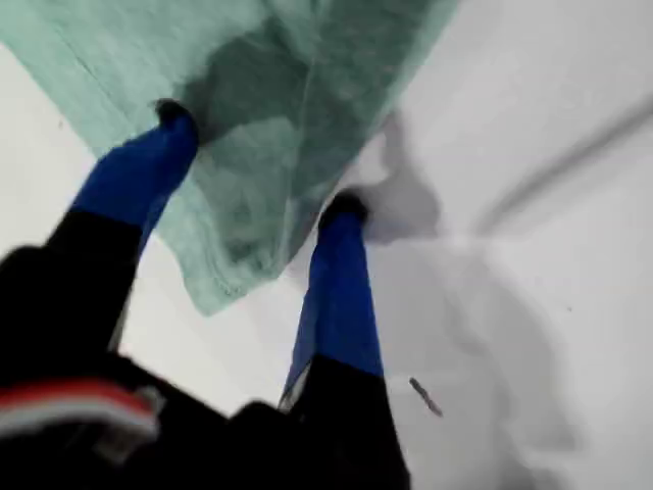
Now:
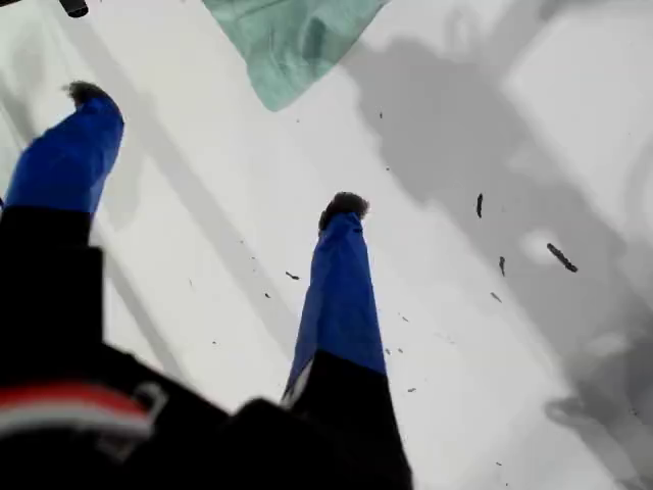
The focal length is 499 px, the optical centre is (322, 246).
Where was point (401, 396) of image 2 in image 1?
hidden
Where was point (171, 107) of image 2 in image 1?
out of view
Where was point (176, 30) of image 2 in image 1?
out of view
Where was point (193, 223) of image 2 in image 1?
out of view
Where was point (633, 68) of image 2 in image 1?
[499, 198]
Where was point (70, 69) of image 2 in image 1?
out of view
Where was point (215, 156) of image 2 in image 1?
out of view
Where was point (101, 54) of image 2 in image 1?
out of view
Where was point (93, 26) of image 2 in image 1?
out of view
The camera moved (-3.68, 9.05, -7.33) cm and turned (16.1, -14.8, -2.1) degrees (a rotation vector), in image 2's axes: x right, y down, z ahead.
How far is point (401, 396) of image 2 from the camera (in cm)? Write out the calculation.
In image 1: hidden, so can't triangulate
Depth by eye ≈ 29.7 cm
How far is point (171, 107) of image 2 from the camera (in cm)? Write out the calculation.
In image 1: out of view, so can't triangulate
Depth by eye ≈ 34.0 cm
